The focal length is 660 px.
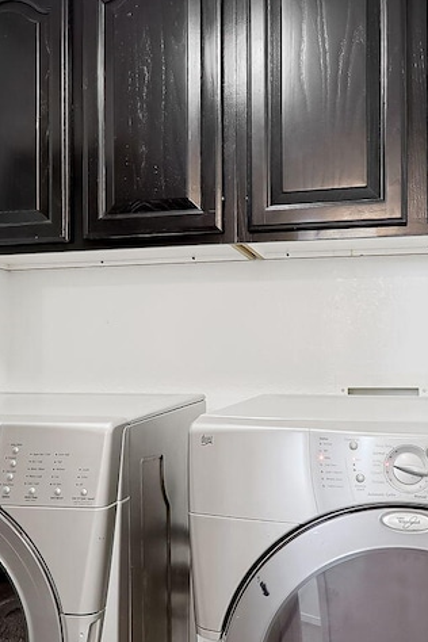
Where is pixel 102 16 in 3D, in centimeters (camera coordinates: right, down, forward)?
(-31, -84, 188)

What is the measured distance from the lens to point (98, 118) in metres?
1.87

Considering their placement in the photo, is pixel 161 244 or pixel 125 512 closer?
pixel 125 512

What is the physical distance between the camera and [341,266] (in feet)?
6.54

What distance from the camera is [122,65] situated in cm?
186

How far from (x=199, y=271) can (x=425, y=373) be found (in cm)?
76

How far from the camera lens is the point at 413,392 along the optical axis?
1912 mm

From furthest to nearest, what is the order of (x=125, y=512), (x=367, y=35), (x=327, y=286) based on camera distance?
(x=327, y=286) > (x=367, y=35) > (x=125, y=512)

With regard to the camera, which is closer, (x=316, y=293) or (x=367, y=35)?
(x=367, y=35)

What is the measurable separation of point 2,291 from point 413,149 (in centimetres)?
142

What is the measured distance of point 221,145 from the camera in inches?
69.8

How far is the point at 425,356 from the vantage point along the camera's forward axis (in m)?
1.91

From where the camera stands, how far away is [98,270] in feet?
7.32

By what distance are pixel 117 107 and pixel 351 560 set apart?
1.33 meters

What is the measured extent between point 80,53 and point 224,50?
0.42 meters

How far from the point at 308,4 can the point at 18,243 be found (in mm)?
1011

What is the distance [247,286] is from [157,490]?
0.78 metres

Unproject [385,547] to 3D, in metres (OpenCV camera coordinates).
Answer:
(0.29, 0.39, 1.12)

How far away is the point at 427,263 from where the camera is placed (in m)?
1.93

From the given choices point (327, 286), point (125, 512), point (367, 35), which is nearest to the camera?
point (125, 512)

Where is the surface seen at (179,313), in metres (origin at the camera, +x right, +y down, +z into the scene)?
(-0.11, -0.02, 2.14)

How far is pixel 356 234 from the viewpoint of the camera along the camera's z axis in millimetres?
1689

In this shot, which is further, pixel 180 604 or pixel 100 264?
pixel 100 264
